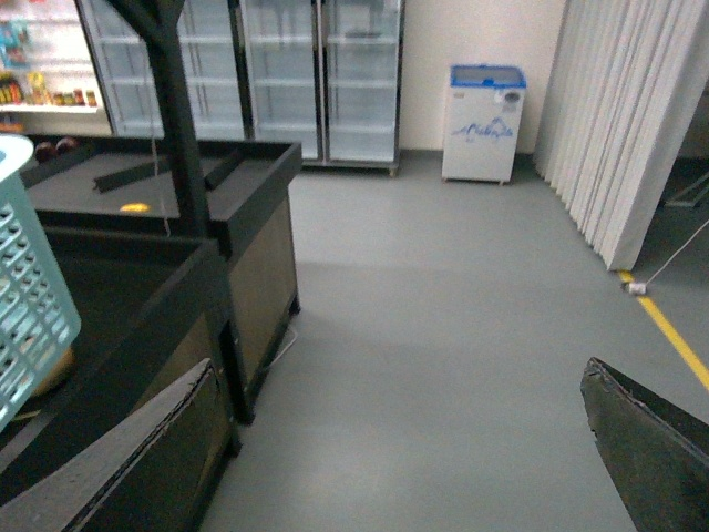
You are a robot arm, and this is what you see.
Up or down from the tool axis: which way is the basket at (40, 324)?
down
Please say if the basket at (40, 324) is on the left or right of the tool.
left
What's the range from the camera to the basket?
39.0 centimetres
